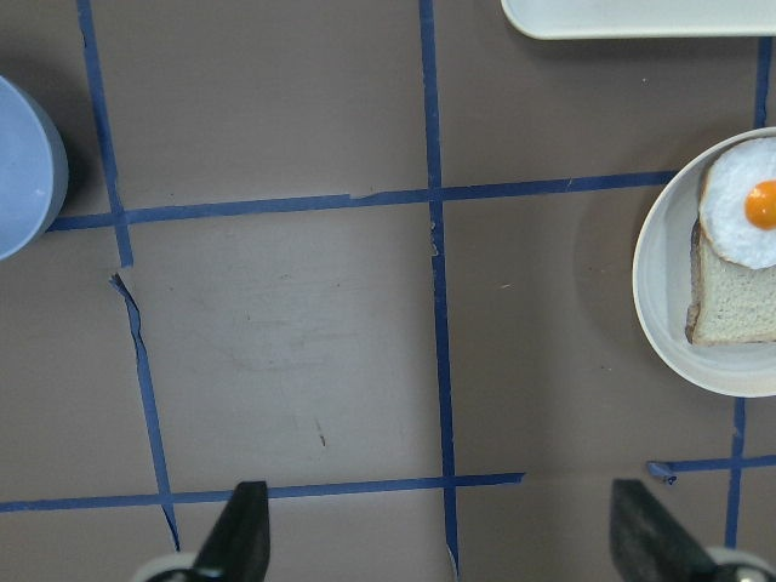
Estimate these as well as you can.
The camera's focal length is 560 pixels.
Is the fried egg located at x=736, y=211 inside a full-height crop that spans from the image's right edge to the gripper?
[a] no
[b] yes
[b]
Does hugging the right side of the frame give less or more clearance from the fried egg located at x=736, y=211 than hugging the left side?
[a] less
[b] more
[a]
